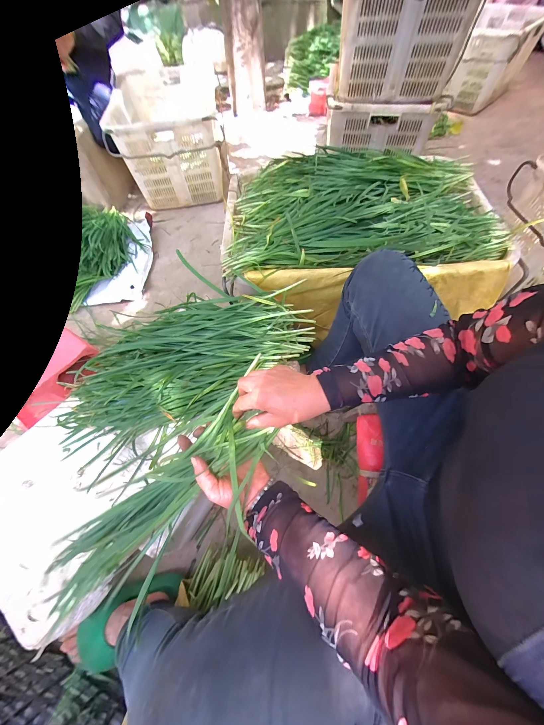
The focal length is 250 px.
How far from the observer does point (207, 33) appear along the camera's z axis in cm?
173.7

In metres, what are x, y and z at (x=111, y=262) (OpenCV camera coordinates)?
(-0.660, -0.412, 1.027)

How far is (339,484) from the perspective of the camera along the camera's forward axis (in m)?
0.676

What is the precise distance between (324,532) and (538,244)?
0.989 metres

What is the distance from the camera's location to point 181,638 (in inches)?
10.67

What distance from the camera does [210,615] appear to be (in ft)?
0.963

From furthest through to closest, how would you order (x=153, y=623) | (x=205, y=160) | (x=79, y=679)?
(x=205, y=160) > (x=79, y=679) > (x=153, y=623)

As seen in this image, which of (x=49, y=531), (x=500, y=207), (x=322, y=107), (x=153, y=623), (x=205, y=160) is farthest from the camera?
(x=322, y=107)

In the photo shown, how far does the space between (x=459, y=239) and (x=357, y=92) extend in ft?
2.941

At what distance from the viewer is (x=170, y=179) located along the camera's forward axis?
1125 mm

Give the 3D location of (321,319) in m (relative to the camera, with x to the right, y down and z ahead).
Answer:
(0.136, -0.119, 0.690)

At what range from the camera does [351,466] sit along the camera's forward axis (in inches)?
27.10

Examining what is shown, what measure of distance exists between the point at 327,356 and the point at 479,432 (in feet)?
1.315

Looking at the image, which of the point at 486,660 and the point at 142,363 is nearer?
the point at 486,660

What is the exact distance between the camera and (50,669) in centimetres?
48.7

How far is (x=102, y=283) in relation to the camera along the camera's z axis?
3.212 ft

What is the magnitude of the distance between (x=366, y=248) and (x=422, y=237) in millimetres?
130

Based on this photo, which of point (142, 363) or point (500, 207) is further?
point (500, 207)

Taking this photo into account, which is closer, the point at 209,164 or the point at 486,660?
the point at 486,660

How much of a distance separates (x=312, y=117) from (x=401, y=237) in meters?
1.822

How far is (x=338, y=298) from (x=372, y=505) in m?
0.434

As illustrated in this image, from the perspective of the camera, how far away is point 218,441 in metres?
0.369

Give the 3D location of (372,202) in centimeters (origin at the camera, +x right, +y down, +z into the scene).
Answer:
(22.9, -36.5, 57.0)
